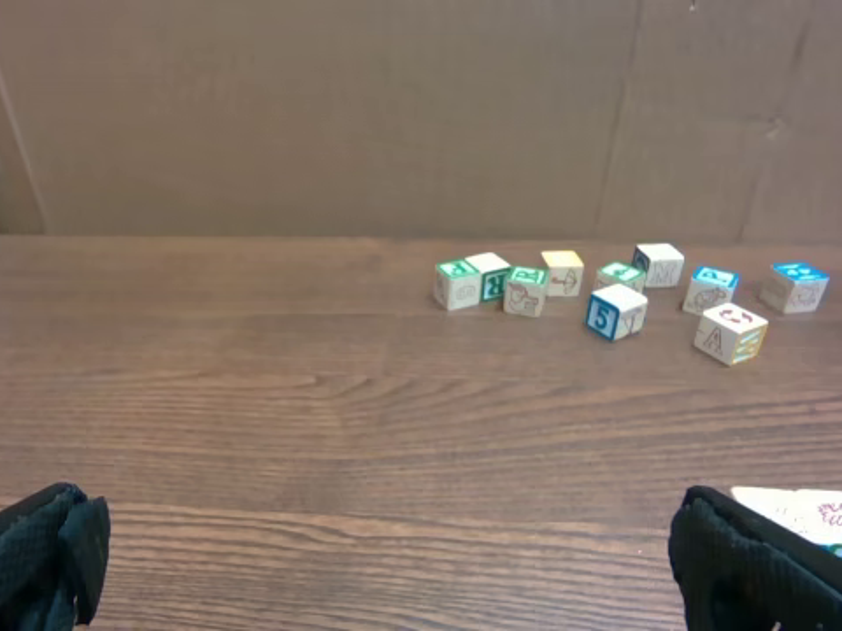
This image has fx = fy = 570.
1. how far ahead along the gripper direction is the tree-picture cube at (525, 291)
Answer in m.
0.348 m.
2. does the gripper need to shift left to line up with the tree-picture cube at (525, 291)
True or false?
False.
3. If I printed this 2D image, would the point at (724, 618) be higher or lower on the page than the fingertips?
Lower.
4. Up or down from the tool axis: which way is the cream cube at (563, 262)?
Down.
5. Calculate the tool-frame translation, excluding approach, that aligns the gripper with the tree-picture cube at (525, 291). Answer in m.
Right: 0.124 m and down: 0.110 m.
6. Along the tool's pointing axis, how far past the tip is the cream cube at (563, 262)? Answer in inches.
15.0 in.
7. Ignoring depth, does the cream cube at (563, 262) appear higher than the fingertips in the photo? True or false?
True.
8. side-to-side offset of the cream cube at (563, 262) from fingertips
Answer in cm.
Right: 16.3 cm.
